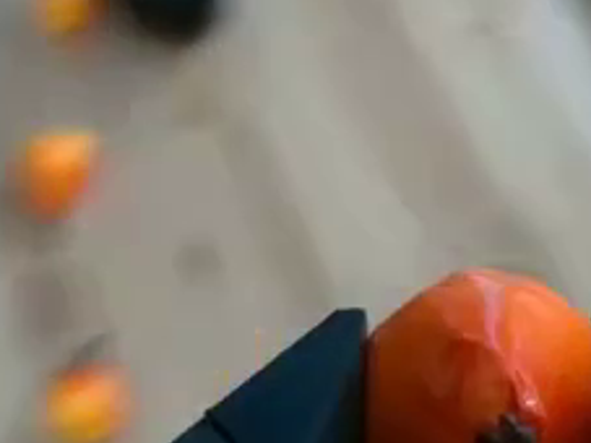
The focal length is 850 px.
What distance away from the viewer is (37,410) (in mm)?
364

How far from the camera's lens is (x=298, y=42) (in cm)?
45.5

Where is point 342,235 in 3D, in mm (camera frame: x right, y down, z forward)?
(23, 7, 405)

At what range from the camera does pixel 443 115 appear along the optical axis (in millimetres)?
439

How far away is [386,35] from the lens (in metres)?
0.460

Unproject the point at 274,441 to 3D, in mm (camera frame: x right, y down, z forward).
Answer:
(-1, 18, 71)

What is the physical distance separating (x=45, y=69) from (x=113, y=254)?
10.7cm

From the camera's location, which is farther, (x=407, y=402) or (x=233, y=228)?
(x=233, y=228)

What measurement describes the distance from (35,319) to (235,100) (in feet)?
0.463

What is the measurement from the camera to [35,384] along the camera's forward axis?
369 mm

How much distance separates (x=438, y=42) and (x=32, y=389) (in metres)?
0.266

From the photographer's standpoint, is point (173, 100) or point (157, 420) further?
point (173, 100)

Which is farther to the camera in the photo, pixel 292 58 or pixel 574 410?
pixel 292 58

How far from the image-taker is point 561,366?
0.087 m

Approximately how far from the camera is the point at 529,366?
0.280 feet

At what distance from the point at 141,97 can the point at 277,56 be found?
2.84 inches

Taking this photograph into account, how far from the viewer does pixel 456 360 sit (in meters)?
0.087
